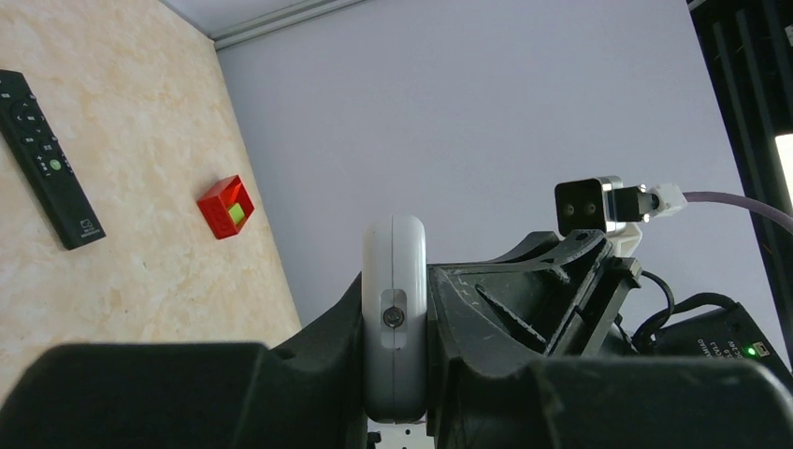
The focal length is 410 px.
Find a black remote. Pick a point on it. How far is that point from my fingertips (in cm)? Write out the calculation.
Where the fingertips would meet: pixel (403, 277), depth ≈ 14.9 cm
Black remote: pixel (31, 139), depth ≈ 32.5 cm
Forward = object depth - fingertip depth = 32.5 - 14.9 = 17.6 cm
Right of the fingertips ≈ -30.3 cm
Down from the fingertips ≈ -8.8 cm
Total distance = sqrt(forward^2 + right^2 + down^2) = sqrt(17.6^2 + (-30.3)^2 + (-8.8)^2) = 36.1 cm
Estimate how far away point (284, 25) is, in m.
0.828
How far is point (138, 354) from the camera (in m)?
0.034
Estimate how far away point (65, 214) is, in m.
0.339
